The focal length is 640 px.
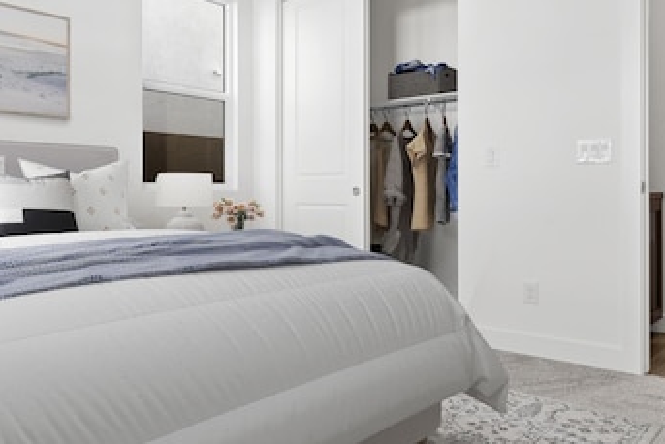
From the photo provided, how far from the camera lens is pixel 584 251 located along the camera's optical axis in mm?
3397

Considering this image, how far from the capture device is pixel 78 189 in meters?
2.96

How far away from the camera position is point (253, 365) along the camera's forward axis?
1.33m

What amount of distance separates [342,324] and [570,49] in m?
2.46

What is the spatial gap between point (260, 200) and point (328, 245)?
2649 millimetres

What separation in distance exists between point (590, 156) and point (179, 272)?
8.32 ft

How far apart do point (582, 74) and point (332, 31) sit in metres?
1.80

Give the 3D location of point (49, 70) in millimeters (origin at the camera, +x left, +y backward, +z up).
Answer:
(1639, -3546, 874)

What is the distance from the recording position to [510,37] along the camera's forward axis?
363cm

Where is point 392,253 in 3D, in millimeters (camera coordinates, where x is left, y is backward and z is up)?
(-432, -4794, -231)

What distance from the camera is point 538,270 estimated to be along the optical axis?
356cm

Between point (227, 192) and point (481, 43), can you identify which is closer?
point (481, 43)

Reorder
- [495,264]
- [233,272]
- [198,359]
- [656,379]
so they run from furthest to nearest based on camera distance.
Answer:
[495,264] → [656,379] → [233,272] → [198,359]

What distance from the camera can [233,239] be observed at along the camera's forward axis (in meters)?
2.10

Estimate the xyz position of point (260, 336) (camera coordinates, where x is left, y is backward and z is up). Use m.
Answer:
(0.16, -1.38, -0.25)

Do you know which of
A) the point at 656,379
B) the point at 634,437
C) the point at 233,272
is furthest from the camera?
the point at 656,379

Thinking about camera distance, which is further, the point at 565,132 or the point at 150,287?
the point at 565,132

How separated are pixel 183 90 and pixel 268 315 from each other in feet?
11.0

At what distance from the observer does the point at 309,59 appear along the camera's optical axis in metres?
4.65

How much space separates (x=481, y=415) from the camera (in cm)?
251

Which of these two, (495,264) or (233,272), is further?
(495,264)

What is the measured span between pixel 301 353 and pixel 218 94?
357 centimetres

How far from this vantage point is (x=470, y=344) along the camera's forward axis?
203cm
